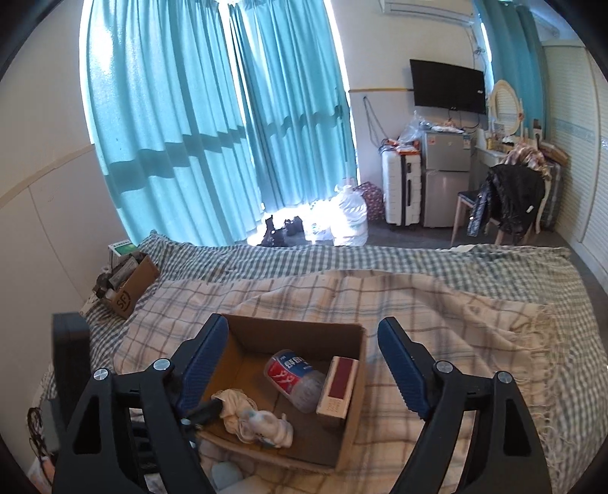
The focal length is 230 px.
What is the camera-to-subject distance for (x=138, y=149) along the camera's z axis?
85.4cm

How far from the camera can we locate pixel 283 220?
87.64 inches

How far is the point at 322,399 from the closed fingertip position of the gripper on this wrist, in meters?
0.156

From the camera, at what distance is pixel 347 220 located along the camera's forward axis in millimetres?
1668

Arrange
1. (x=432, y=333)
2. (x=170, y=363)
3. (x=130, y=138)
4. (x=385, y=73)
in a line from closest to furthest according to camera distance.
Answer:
(x=170, y=363), (x=432, y=333), (x=130, y=138), (x=385, y=73)

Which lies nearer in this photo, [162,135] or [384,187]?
[162,135]

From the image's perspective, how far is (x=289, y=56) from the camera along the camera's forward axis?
1.569 metres

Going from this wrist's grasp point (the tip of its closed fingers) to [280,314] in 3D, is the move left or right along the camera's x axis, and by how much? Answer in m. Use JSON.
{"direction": "left", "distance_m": 0.045}

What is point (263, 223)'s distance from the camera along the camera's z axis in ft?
7.360

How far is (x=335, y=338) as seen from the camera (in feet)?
1.024

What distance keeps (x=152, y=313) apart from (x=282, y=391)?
411 mm

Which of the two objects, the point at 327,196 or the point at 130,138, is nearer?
the point at 130,138

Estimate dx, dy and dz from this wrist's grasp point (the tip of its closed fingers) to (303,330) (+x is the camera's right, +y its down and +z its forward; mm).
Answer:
(-1, 70, 189)

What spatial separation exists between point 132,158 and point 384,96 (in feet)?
6.358

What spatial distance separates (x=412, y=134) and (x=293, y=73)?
1.206 metres

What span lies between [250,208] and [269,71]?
1342mm

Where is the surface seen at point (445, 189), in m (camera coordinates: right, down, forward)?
(1.152, -0.528, 1.600)

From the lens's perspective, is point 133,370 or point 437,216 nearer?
point 133,370

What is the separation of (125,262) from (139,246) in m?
0.247

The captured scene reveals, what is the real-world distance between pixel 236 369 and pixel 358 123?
6.828 feet

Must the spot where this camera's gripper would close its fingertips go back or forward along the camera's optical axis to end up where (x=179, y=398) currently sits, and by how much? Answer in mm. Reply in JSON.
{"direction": "back", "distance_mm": 70}

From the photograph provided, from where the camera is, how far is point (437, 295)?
0.362 metres

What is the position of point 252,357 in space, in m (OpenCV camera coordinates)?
(-0.093, 0.188, 0.394)

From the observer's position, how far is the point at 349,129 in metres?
1.935

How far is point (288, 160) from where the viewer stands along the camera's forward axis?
7.086 feet

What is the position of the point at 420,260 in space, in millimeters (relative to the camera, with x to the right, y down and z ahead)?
(269, 13, 491)

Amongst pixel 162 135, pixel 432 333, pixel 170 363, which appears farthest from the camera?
pixel 162 135
